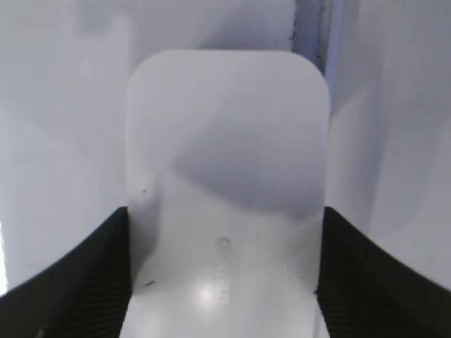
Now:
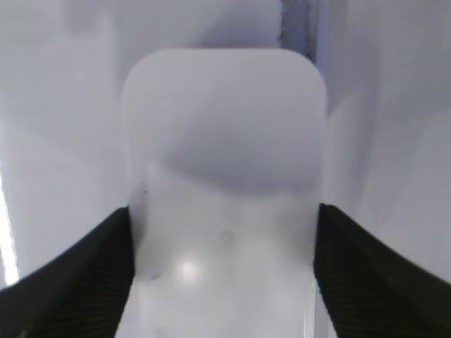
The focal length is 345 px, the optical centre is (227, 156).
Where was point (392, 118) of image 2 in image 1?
[398, 122]
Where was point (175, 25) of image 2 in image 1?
[188, 21]
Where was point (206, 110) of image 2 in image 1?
[220, 107]
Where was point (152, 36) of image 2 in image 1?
[164, 32]
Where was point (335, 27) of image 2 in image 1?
[346, 30]
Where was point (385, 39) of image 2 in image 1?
[394, 43]
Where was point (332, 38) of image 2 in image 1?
[343, 40]
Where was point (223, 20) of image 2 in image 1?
[236, 18]
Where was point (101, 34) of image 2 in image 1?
[113, 27]
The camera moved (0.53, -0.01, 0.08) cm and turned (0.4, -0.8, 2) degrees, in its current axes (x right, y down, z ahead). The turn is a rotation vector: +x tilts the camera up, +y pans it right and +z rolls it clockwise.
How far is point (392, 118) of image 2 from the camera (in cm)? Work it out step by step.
Match in image 1: (398, 122)
Lens distortion: small
Without the rotation = (398, 122) rotated by (-0.4, 0.8, -2) degrees = (403, 118)
Shift in x = 403 - 392 = 11 px
Pixels from centre = 403 - 227 = 176 px
Depth = (focal length · move right - pixels from centre · move ahead) / shift = (345 · 0.53 - 176 · 0.08) / 11 = (182.85 - 14.08) / 11 = 168.77 / 11 = 15.3 cm
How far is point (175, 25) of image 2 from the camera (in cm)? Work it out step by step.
Match in image 1: (188, 21)
Lens distortion: small
Without the rotation = (188, 21) rotated by (-0.4, 0.8, -2) degrees = (188, 25)
Shift in x = 188 - 175 = 13 px
Pixels from centre = 188 - 227 = -39 px
Depth = (focal length · move right - pixels from centre · move ahead) / shift = (345 · 0.53 - (-39) · 0.08) / 13 = (182.85 - (-3.12)) / 13 = 185.97 / 13 = 14.3 cm
